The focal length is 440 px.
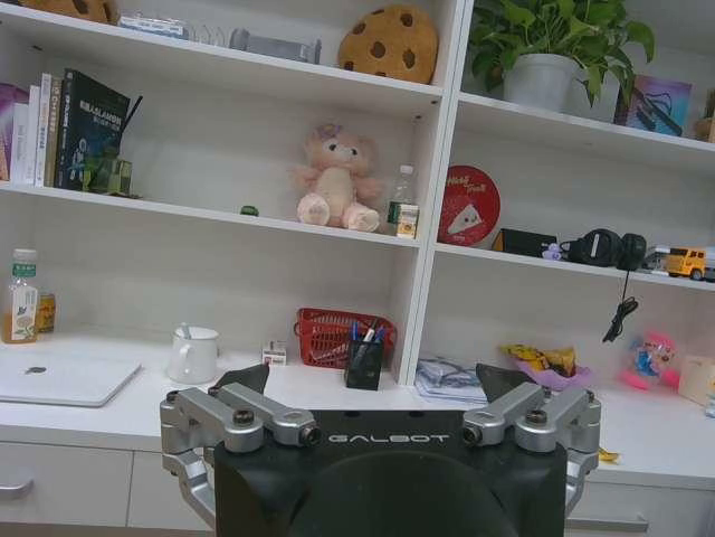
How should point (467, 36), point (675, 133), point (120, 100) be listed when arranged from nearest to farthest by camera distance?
point (467, 36) → point (120, 100) → point (675, 133)

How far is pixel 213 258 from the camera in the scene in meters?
1.191

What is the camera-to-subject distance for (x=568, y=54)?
1018mm

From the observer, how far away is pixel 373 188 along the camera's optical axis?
1.112m

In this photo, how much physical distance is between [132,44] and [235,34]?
0.717 feet

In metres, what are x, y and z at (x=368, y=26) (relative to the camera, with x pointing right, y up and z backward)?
(0.042, 0.614, -1.086)

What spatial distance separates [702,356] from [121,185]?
1.693 metres

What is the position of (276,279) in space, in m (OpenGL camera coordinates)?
(-0.208, -0.021, -1.216)

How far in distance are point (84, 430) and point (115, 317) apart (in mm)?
607

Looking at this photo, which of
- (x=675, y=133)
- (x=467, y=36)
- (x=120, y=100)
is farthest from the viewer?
(x=675, y=133)

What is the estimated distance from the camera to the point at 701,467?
809 mm

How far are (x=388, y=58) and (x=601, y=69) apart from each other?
503 mm

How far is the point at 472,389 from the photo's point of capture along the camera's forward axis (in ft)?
3.397

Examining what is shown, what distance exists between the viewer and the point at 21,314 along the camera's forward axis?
3.072 feet

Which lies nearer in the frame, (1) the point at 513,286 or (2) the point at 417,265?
(2) the point at 417,265

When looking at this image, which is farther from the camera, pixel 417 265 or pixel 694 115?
pixel 694 115

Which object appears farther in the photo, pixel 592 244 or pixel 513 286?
pixel 513 286

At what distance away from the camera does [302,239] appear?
1.210 meters

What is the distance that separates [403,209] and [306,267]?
337 millimetres

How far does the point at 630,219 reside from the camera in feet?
4.339

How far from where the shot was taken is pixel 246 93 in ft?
3.777

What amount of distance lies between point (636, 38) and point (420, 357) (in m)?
0.985

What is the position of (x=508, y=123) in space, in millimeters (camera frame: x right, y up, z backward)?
(400, 376, -1104)
